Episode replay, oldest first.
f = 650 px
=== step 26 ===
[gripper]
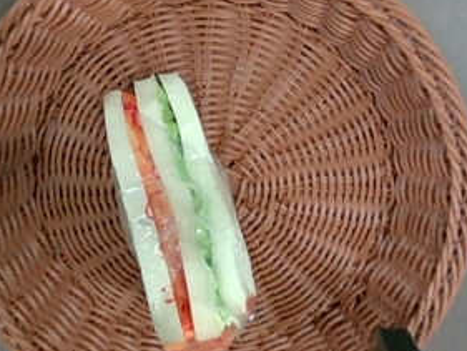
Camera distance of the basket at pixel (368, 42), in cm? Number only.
34.4

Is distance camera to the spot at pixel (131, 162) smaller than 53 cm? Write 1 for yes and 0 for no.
1

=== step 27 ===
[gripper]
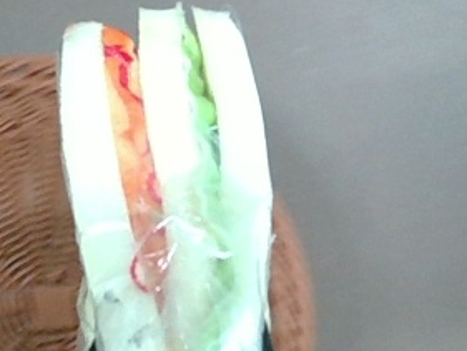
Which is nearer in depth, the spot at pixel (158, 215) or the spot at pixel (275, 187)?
spot at pixel (158, 215)

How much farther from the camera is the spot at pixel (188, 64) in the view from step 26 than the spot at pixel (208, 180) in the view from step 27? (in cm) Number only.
24.1

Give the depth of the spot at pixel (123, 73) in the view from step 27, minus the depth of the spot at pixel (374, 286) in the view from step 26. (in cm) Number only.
-25.1

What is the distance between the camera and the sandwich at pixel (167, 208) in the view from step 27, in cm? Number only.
12.9

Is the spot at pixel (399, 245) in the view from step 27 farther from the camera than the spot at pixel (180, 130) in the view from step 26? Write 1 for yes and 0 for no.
1

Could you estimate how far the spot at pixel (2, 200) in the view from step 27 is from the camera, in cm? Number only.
38.0

